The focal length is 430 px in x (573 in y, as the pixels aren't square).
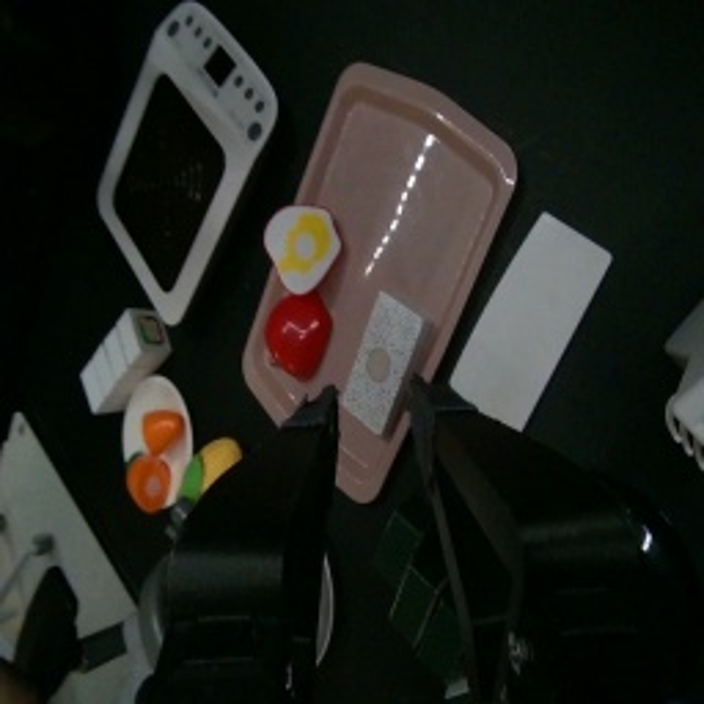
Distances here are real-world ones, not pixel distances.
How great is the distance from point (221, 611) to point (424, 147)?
0.989ft

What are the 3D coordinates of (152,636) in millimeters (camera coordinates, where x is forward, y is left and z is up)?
(295, 139, -148)

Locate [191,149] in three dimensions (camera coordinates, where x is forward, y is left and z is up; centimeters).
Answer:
(40.5, 15.4, 14.1)

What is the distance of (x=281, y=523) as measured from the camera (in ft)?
0.25

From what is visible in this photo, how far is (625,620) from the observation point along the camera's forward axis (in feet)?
0.22

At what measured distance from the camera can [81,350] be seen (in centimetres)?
53.8

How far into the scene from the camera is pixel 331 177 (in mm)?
362

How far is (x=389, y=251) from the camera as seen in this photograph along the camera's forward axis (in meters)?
0.34

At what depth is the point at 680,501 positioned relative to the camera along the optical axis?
0.812 feet

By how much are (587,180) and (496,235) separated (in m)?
0.06

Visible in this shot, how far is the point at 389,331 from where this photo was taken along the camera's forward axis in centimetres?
31.5

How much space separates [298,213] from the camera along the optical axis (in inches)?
13.96

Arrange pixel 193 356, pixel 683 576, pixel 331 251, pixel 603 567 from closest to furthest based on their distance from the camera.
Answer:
pixel 603 567 < pixel 683 576 < pixel 331 251 < pixel 193 356

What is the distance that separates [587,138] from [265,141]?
0.25 metres

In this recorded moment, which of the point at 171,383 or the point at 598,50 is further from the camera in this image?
the point at 171,383

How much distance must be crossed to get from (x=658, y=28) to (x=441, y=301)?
0.18 metres

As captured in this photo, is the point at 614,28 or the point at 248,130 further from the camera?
the point at 248,130
